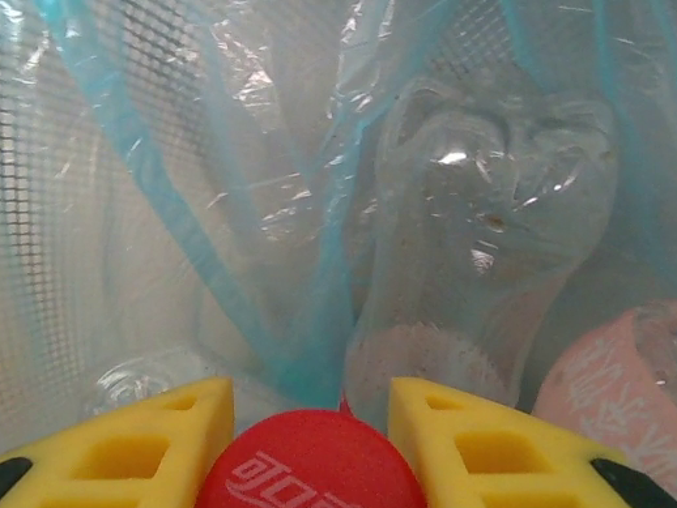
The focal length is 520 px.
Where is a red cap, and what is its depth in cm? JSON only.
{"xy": [319, 464], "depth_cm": 6.3}
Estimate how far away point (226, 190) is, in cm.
15.4
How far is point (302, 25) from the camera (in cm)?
14.3
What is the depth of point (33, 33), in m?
0.111
